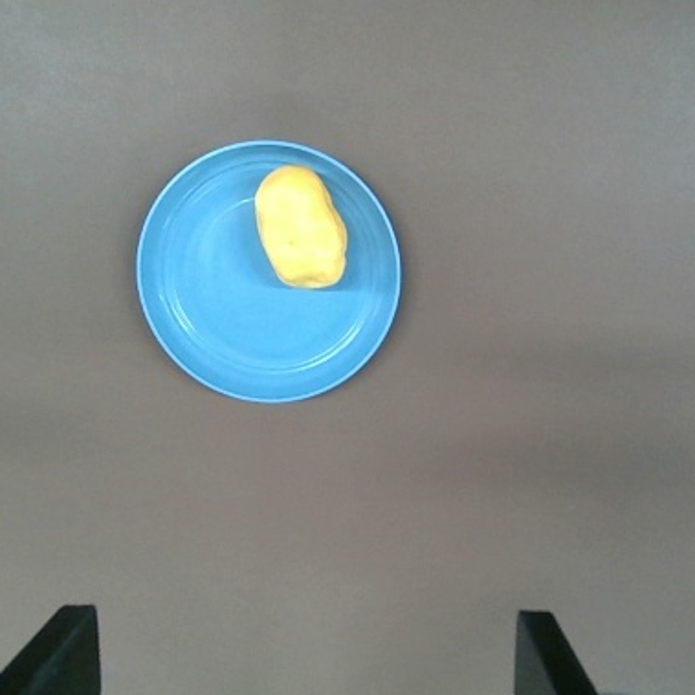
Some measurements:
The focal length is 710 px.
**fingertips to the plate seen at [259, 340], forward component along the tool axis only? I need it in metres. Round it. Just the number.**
0.41

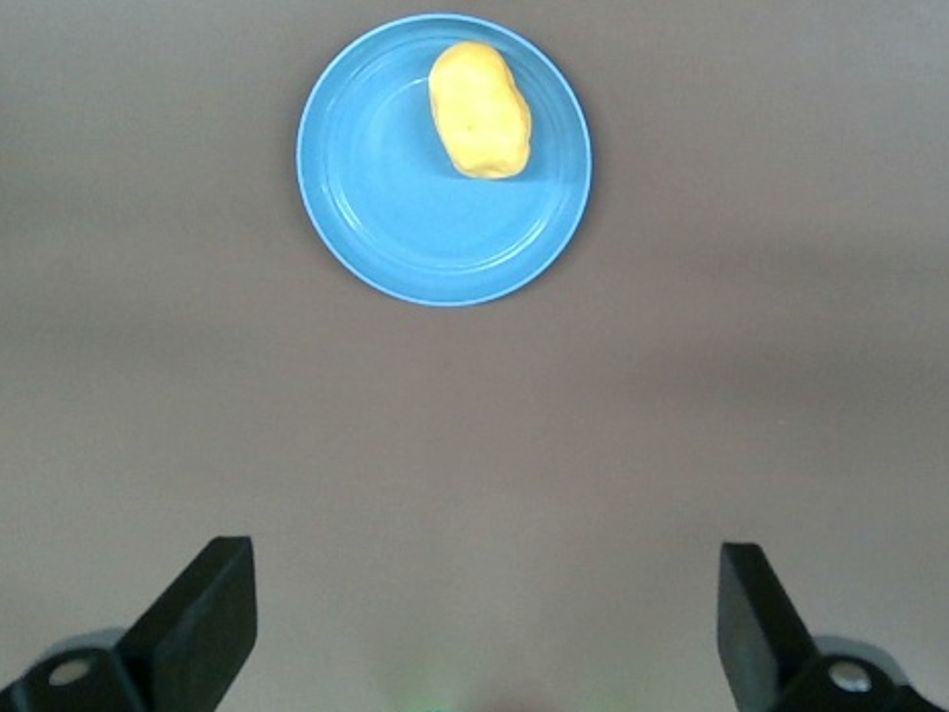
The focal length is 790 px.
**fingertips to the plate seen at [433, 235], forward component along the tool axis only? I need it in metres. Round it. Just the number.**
0.41

